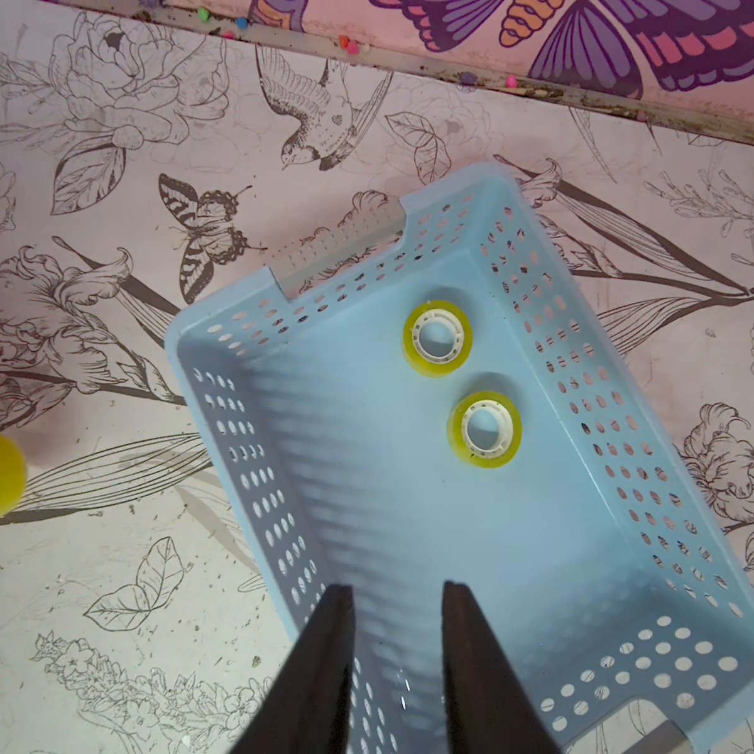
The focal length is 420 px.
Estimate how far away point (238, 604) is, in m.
0.277
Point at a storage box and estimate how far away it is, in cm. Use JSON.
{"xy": [391, 522], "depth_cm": 29.0}
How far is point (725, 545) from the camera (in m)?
0.218
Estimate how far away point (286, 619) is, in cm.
19.9
